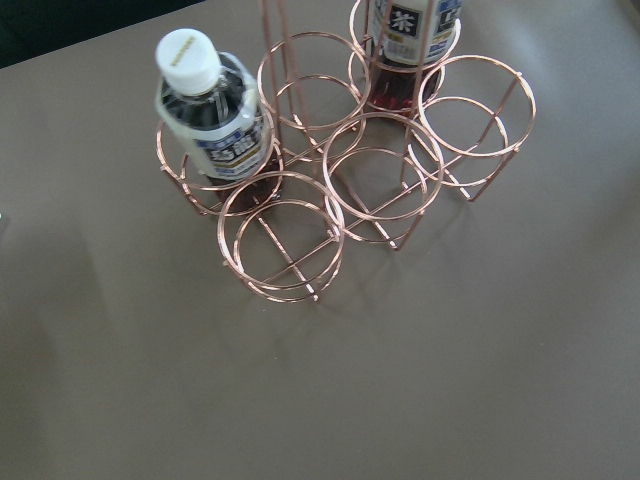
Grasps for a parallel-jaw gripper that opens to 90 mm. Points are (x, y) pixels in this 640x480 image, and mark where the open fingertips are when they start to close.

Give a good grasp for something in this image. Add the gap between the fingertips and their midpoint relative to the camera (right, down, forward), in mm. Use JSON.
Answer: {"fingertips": [[155, 172], [180, 159]], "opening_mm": 26, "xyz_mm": [-139, -70, 423]}

